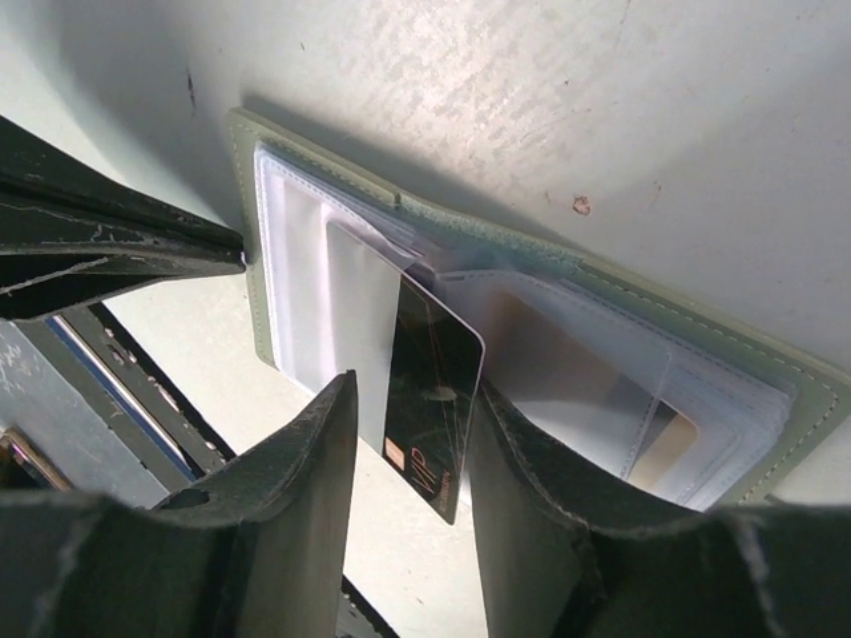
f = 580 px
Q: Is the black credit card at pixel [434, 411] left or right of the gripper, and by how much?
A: 0.6 cm right.
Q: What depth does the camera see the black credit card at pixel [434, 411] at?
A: 15.4 cm.
